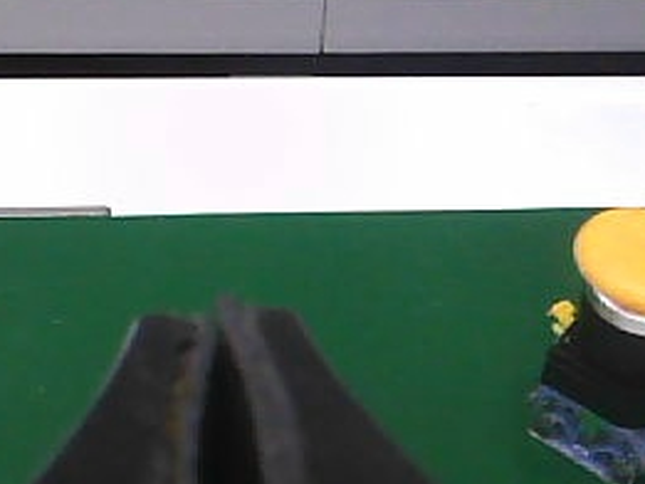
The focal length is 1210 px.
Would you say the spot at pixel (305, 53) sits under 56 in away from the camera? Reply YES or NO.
YES
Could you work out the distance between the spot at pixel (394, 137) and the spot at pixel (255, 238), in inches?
7.0
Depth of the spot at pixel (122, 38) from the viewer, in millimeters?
605
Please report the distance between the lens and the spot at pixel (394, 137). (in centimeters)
59.2
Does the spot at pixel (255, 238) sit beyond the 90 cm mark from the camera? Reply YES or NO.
NO
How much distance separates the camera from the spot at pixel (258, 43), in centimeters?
61.7
